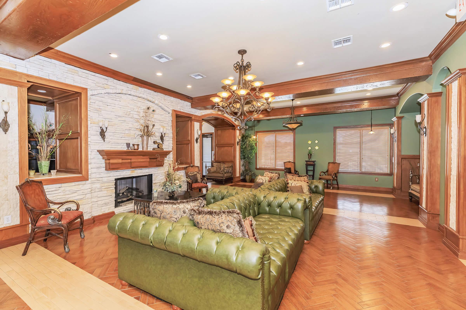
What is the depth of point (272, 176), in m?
5.18
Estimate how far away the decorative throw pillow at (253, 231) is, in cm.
201.8
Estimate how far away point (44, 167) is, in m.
3.85
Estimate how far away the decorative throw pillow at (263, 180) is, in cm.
498.4
